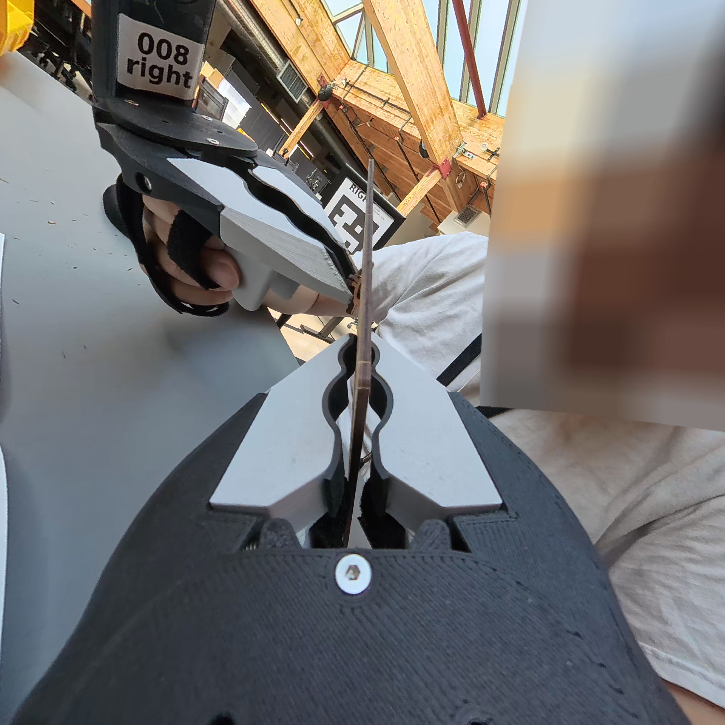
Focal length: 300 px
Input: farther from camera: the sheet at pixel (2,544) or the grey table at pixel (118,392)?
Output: The grey table.
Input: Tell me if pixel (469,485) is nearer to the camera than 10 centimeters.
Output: Yes.
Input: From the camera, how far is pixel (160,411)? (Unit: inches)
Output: 7.2 inches.
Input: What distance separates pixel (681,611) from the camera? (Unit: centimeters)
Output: 21.5 centimeters.
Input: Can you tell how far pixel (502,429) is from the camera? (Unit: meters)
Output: 0.314 meters.
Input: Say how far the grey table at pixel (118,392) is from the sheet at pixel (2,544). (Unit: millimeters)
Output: 96 millimeters.
